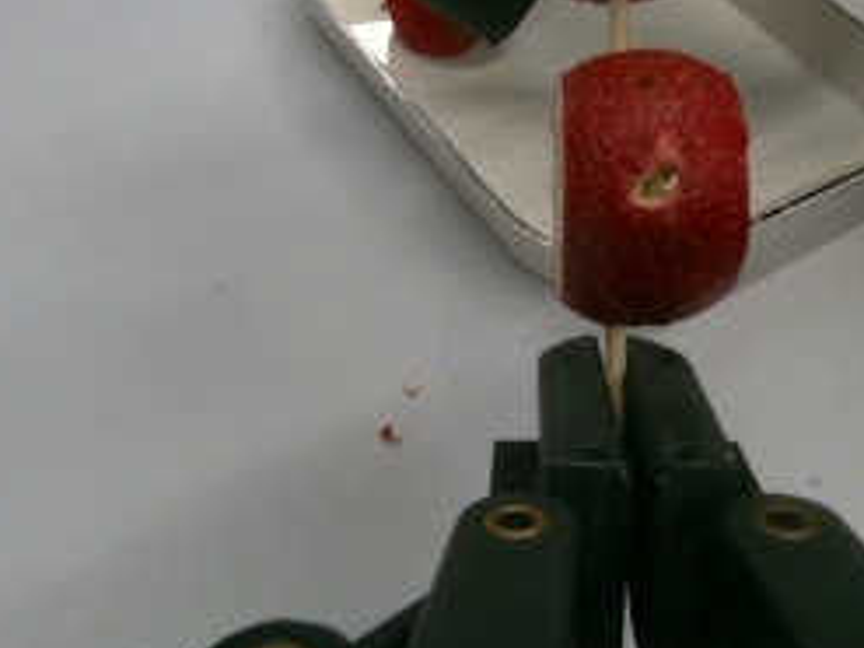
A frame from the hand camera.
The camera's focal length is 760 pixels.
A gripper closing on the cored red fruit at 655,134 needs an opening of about 2 cm.
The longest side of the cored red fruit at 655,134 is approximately 3 cm.
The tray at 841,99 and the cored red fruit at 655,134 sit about 19 cm from each other.
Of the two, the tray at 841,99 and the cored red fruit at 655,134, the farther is the tray.
